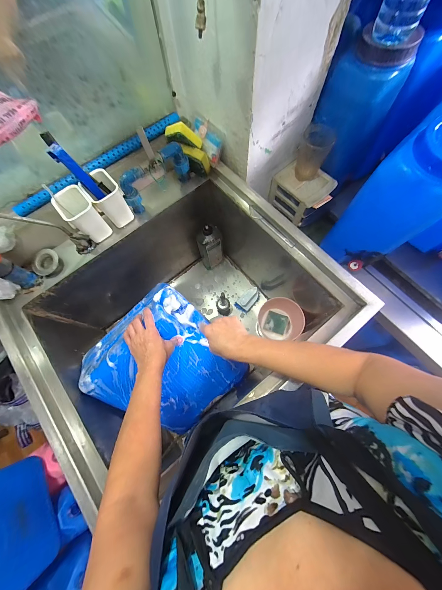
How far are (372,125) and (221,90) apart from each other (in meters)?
0.446

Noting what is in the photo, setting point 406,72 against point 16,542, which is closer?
point 406,72

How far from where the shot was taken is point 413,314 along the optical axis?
747mm

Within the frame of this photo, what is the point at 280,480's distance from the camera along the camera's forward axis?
7.66 inches

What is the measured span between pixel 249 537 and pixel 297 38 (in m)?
0.720

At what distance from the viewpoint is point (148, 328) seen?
494mm

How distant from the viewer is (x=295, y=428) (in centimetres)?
23.8

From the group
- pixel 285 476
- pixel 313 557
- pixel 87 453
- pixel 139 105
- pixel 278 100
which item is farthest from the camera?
pixel 139 105

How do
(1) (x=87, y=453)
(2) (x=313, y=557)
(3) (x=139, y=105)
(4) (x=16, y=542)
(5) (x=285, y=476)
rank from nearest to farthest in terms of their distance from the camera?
(2) (x=313, y=557) → (5) (x=285, y=476) → (1) (x=87, y=453) → (3) (x=139, y=105) → (4) (x=16, y=542)

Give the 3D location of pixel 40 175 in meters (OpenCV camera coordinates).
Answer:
(-0.440, -0.292, 0.533)

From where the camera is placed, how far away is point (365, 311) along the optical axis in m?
0.479

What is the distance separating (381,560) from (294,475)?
0.217ft

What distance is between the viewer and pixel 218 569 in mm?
160

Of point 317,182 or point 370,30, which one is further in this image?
point 317,182

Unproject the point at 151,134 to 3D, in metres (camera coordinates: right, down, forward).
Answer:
(-0.192, -0.440, 0.600)

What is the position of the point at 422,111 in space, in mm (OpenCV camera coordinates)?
(665, -605, 720)

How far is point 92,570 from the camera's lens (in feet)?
0.734

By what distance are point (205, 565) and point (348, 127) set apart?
88.8 cm

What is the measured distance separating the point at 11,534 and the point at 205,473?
0.878 metres

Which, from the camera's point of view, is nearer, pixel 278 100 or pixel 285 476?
pixel 285 476

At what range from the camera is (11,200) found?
21.52 inches

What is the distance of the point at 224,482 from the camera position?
22.1 centimetres

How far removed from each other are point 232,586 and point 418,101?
1.148 metres
